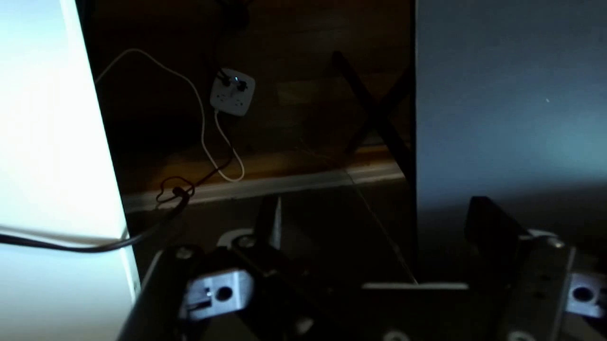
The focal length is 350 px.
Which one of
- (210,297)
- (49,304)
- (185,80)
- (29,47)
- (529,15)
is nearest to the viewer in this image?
(210,297)

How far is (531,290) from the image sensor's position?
0.086m

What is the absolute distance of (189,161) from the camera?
955mm

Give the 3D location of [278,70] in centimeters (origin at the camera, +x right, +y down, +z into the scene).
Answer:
(-7.2, -26.7, 91.4)

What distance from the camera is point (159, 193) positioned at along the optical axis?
937 millimetres

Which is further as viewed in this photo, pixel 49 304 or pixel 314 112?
pixel 314 112

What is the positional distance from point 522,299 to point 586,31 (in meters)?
0.356

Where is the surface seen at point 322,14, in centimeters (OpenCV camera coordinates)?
(4.1, -39.9, 88.1)

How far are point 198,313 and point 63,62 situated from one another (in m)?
0.194

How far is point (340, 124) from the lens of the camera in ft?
3.222

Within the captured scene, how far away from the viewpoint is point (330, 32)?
898 mm

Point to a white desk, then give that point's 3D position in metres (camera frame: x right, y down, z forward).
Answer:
[52,141], at (-0.162, -0.019, 0.223)

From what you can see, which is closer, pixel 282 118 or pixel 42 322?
pixel 42 322

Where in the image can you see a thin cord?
(396,247)

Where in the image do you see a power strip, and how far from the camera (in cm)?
(232, 93), 89.7 cm

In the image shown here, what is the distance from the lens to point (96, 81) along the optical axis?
88.0cm

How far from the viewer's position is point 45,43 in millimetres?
209

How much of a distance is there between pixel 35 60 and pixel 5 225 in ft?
0.365

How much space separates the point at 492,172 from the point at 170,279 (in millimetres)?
332

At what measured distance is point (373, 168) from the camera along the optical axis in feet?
3.242
